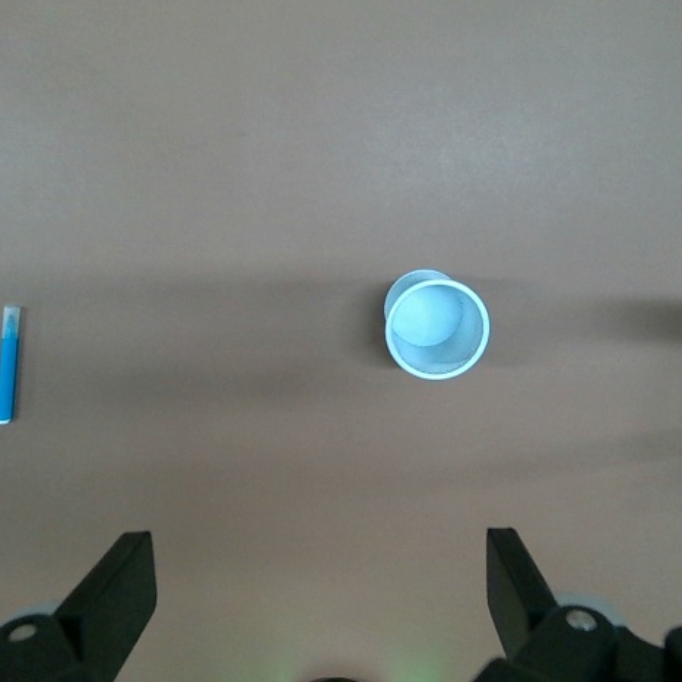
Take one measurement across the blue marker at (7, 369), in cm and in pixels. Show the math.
Physical size ≈ 13.2 cm
Endpoints: (3, 424), (13, 305)
Size in the image = √((13 − 3)² + (424 − 305)²) = 119 px
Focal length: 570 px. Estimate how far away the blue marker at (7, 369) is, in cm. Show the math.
Distance from the camera = focal length × physical size ÷ size in the image = 570 × 13.2 ÷ 119 = 63.2 cm
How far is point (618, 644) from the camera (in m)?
0.099
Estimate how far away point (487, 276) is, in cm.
57.9
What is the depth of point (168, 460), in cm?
63.0
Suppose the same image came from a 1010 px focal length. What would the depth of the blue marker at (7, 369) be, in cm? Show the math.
Distance from the camera = focal length × physical size ÷ size in the image = 1010 × 13.2 ÷ 119 = 112.0 cm
